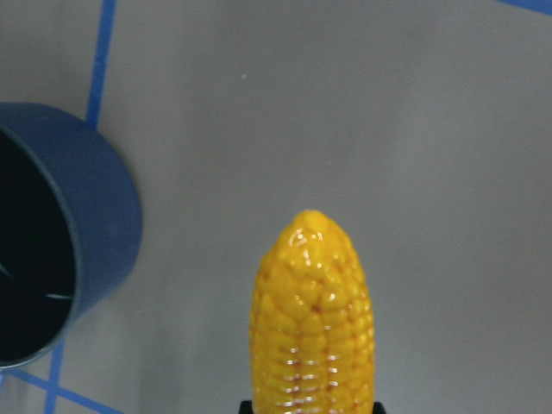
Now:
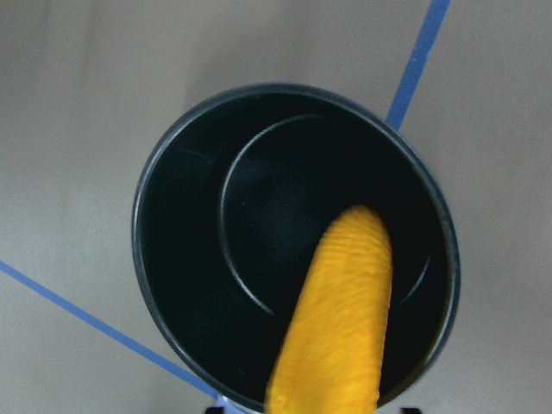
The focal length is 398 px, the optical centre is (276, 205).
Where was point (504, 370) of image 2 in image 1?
[212, 309]
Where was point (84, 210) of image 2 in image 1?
out of view
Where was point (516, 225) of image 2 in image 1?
[200, 193]
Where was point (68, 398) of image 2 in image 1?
out of view
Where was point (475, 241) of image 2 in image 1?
[175, 207]
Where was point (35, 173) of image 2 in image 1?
out of view
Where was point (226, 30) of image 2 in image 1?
out of view
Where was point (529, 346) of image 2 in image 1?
[224, 287]
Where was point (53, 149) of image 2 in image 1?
out of view
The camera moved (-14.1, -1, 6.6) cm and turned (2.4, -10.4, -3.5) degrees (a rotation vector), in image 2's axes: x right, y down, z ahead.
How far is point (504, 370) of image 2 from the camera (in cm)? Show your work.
Match in image 1: (212, 309)
Lens distortion: small
Corrected for the turn = (212, 309) rotated by (-2.4, 10.4, 3.5) degrees = (278, 324)
Disparity in x = 278 − 504 = -226 px
Pixels from centre = 278 − 276 = 2 px
Depth = (focal length × move right − pixels from centre × move ahead) ÷ disparity = (398 × (-14.1) − 2 × 6.6) ÷ (-226) = (-5611.8 − 13.2) ÷ (-226) = -5625 ÷ (-226) = 24.9 cm
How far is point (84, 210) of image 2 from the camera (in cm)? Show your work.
Match in image 1: out of view, so can't triangulate
Depth by eye ≈ 35.3 cm
